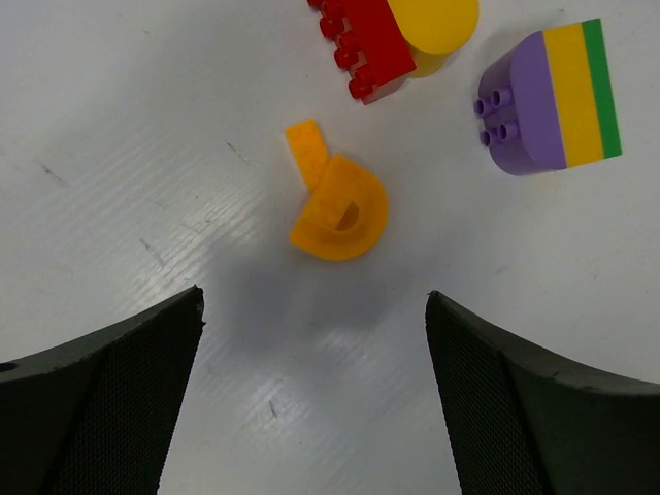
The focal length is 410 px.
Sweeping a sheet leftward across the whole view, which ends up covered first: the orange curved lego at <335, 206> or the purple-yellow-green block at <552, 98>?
The purple-yellow-green block
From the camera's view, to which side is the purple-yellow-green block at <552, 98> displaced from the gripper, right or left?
Right
